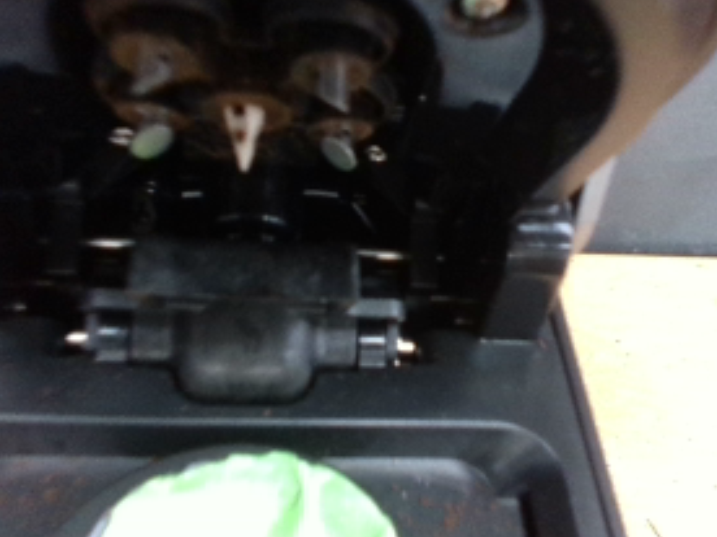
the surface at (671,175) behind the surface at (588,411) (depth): 40 centimeters
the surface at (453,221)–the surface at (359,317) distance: 3 centimeters
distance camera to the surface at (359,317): 14 centimeters
